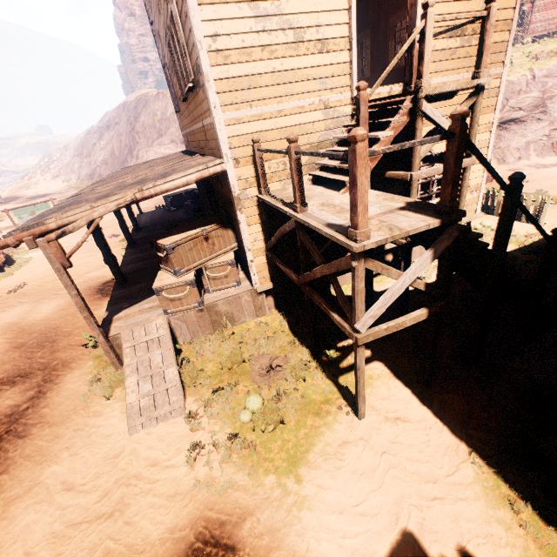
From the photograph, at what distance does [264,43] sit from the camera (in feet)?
17.5

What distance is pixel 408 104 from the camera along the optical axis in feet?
16.1

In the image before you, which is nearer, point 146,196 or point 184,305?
point 146,196

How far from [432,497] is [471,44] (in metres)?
9.65

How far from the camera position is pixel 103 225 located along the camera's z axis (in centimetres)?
2117

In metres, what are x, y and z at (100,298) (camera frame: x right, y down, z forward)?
(-6.80, 0.75, 10.64)

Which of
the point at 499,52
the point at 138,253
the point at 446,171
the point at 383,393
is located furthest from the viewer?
the point at 138,253

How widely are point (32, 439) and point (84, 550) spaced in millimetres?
2872

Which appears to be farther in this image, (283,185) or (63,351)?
(63,351)

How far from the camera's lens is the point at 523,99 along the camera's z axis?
17906 mm

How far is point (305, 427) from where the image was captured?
493 centimetres

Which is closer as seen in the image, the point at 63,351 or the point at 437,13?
the point at 437,13

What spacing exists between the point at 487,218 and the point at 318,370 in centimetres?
1025

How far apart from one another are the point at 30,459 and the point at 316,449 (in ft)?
17.7

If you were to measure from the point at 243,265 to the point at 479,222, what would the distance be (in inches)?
382

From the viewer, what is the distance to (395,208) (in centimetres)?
408

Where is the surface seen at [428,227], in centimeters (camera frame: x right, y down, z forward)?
(184, -62, 342)

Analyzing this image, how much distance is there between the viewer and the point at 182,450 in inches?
194

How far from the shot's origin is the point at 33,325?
9602 millimetres

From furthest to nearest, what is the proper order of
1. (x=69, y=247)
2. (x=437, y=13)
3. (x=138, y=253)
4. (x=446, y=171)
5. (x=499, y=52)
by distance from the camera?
(x=69, y=247), (x=138, y=253), (x=499, y=52), (x=437, y=13), (x=446, y=171)

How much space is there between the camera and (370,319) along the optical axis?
3.79 m

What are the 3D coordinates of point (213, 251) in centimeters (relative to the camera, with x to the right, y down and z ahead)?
(-170, -70, 731)

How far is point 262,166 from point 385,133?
8.10ft
